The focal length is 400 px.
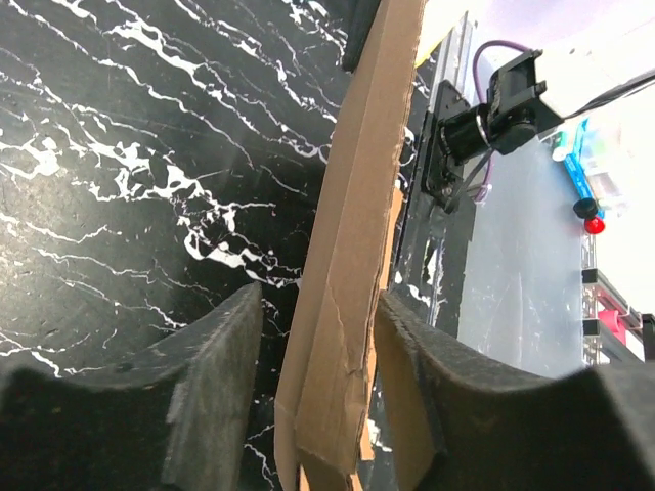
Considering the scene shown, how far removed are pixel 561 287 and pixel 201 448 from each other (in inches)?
31.13

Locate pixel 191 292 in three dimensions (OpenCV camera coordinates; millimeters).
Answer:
(-94, 32, 295)

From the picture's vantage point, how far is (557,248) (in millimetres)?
738

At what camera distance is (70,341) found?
0.794 ft

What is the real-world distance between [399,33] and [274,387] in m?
0.27

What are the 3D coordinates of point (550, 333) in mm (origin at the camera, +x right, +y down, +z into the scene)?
(377, 141, 653)

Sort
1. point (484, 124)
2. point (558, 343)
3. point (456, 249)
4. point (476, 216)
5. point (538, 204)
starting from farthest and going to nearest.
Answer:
point (538, 204)
point (558, 343)
point (476, 216)
point (456, 249)
point (484, 124)

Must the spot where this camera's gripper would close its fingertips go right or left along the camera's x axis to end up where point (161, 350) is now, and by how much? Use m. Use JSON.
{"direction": "left", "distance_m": 0.034}

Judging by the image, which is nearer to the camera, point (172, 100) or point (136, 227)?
point (136, 227)

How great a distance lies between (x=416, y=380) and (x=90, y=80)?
305mm

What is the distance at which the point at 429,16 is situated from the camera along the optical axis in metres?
0.47

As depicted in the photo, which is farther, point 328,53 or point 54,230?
point 328,53

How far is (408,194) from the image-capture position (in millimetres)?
484

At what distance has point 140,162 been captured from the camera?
29.0cm

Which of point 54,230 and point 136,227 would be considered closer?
point 54,230

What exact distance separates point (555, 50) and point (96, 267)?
18.49 inches

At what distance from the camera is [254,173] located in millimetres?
349

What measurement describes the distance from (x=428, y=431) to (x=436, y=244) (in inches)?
17.74

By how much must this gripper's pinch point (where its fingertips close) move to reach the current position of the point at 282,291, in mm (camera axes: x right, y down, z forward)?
(-30, 18, 195)

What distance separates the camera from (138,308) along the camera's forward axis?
0.27m

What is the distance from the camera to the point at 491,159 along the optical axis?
2.066 ft

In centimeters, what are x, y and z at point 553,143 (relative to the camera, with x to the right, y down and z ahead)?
(48.2, -21.6, 82.2)

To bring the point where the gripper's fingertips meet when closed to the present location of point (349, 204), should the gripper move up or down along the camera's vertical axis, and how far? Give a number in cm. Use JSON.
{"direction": "up", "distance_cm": 3.6}

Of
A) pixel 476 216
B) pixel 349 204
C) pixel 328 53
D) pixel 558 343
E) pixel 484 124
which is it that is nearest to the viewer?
pixel 349 204

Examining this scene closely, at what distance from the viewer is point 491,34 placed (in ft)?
2.29

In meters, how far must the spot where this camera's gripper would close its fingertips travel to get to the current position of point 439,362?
0.07

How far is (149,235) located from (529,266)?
593 millimetres
